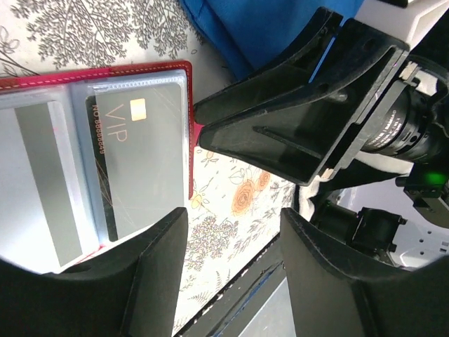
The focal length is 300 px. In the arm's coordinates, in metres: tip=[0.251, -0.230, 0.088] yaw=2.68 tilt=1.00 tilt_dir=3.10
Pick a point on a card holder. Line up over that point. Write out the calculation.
Card holder: at (67, 144)
Going straight down, the gripper lands at: (152, 173)
Gap right in the image ≈ -0.039 m
Gap up in the image ≈ 0.032 m
Image right, in the arm's axes = (cos(yaw), sin(yaw)) = (cos(2.68), sin(2.68)) = (-0.895, 0.445)
Image up, in the arm's axes = (-sin(yaw), cos(yaw)) = (-0.445, -0.895)
Move = gap right * image right + gap up * image up = -0.039 * (-0.895, 0.445) + 0.032 * (-0.445, -0.895) = (0.021, -0.046) m
New position = tip + move = (0.251, -0.230) + (0.021, -0.046) = (0.272, -0.276) m
Length of the move = sqrt(0.021^2 + (-0.046)^2) = 0.051 m
Lined up to begin with (within 0.02 m)? 0.051 >= 0.02, so no
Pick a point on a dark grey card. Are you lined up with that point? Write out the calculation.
Dark grey card: at (137, 123)
Going straight down, the gripper lands at: (152, 173)
Gap right in the image ≈ -0.004 m
Gap up in the image ≈ 0.033 m
Image right, in the arm's axes = (cos(yaw), sin(yaw)) = (cos(2.68), sin(2.68)) = (-0.895, 0.445)
Image up, in the arm's axes = (-sin(yaw), cos(yaw)) = (-0.445, -0.895)
Move = gap right * image right + gap up * image up = -0.004 * (-0.895, 0.445) + 0.033 * (-0.445, -0.895) = (-0.011, -0.031) m
New position = tip + move = (0.251, -0.230) + (-0.011, -0.031) = (0.240, -0.261) m
Length of the move = sqrt((-0.011)^2 + (-0.031)^2) = 0.033 m
Lined up (within 0.02 m)? 0.033 >= 0.02, so no
